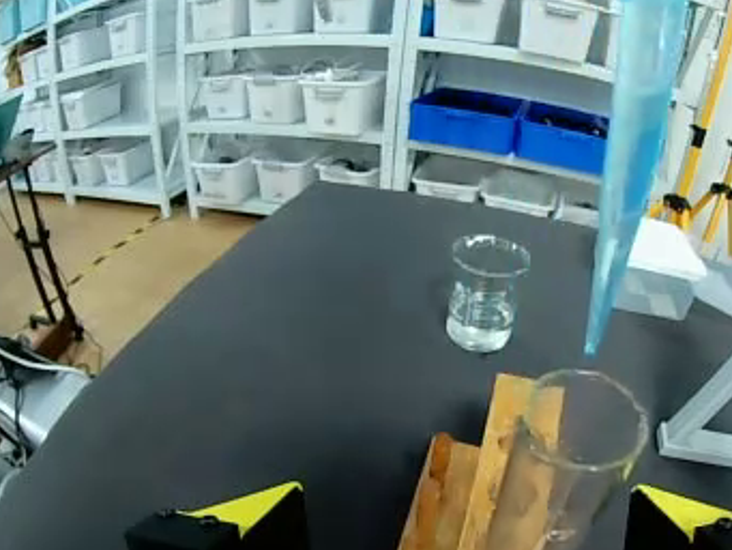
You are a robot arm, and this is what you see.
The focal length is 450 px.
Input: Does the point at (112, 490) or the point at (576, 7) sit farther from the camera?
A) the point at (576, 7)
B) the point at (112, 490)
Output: A
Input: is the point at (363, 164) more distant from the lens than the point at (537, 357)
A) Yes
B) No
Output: A
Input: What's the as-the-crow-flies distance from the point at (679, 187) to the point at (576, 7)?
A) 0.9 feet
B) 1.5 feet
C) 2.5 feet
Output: C
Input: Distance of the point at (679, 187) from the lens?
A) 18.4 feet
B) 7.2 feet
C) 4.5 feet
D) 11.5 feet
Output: C
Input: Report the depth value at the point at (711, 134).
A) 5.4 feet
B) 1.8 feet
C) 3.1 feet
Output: A
